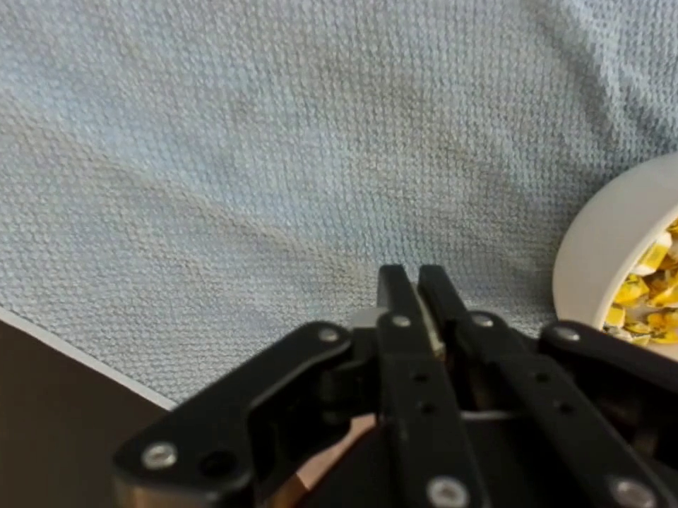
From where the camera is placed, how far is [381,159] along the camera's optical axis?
0.25 meters

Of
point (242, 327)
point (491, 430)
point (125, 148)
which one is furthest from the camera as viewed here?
point (242, 327)

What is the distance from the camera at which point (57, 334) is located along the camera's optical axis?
25.1 centimetres

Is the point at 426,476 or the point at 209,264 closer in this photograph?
the point at 426,476

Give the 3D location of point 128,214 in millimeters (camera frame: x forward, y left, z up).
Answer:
(236, 97, 18)

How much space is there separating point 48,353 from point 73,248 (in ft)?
0.20

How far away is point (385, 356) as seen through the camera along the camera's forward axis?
0.11 m

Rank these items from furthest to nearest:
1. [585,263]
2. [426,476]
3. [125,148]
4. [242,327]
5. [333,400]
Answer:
[242,327], [585,263], [125,148], [333,400], [426,476]

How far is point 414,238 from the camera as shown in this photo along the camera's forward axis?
27.2 cm

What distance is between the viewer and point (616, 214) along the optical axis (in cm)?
25.1

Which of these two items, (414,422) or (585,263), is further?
(585,263)

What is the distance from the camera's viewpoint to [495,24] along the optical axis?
0.24 meters

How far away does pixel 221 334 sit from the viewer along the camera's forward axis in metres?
0.27

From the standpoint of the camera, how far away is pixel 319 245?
0.26 metres

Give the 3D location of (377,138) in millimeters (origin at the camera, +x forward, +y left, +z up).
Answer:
(248, -18, 55)

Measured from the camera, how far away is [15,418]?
266mm

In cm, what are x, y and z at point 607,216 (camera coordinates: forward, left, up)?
(25.6, -13.0, 1.8)

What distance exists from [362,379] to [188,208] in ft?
0.49

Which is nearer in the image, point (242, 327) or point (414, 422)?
point (414, 422)

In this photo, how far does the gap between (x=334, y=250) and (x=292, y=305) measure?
3.7cm

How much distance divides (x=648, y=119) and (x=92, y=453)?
1.143 feet

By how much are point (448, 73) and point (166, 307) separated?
17.8 centimetres

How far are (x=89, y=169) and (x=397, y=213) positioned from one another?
146 millimetres
